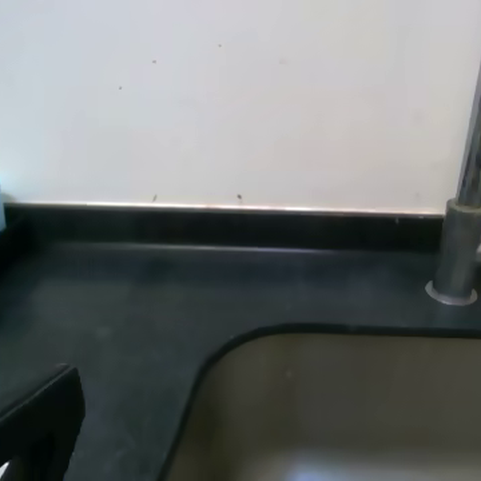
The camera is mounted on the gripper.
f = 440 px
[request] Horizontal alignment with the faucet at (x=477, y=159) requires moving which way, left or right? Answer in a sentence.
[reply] To grasp the faucet at (x=477, y=159), the jaws have to slide right.
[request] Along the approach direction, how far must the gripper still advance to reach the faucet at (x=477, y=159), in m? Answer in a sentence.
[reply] In the gripper's forward direction, the gap from the tips to the faucet at (x=477, y=159) measures 0.284 m.
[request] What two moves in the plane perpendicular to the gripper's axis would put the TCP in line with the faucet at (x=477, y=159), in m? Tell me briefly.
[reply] The gripper should go 0.144 m right and 0.036 m down.
